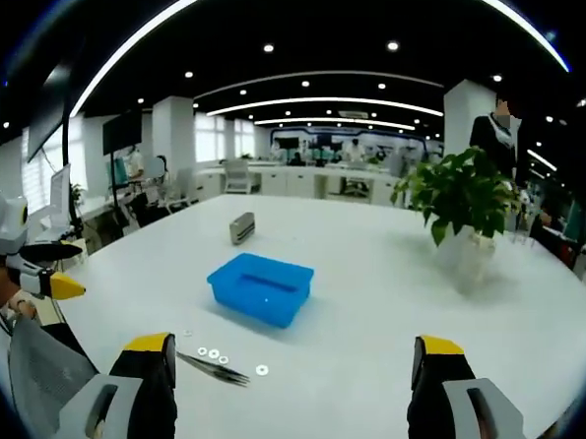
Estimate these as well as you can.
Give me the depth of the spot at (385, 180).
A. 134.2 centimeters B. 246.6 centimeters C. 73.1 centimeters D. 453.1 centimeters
B.
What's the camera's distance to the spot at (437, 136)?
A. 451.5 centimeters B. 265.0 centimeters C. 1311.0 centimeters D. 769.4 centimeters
A.
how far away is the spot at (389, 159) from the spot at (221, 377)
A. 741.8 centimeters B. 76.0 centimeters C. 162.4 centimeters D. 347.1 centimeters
D.
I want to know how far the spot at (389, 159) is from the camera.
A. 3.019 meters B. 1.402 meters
A.
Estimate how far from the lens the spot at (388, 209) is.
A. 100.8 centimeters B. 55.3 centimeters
A.
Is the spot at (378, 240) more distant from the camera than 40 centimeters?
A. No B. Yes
B.
